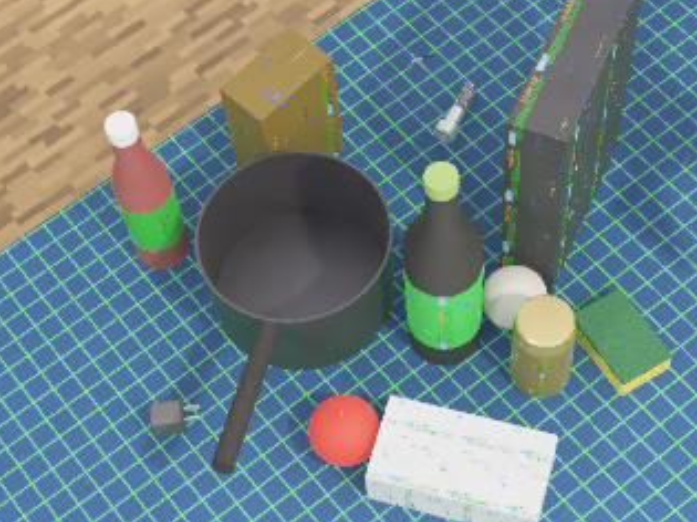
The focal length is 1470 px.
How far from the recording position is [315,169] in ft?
5.086

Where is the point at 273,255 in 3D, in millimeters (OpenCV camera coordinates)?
(-82, -6, 1599)

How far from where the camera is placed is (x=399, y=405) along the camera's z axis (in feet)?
4.724

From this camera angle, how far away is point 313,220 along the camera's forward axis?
161.8 cm

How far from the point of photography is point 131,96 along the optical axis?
2.696m

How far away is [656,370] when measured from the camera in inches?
58.51

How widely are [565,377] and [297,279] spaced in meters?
0.308

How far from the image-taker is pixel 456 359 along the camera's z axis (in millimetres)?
1514

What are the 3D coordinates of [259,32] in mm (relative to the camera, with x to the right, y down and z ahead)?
(-164, -421, 2747)

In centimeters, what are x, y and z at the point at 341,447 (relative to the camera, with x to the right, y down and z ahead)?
(-0.6, 18.2, 142.7)

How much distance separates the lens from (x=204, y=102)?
2.676 m

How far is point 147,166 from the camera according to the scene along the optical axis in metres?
1.466

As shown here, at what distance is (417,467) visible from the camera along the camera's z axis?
1406 mm
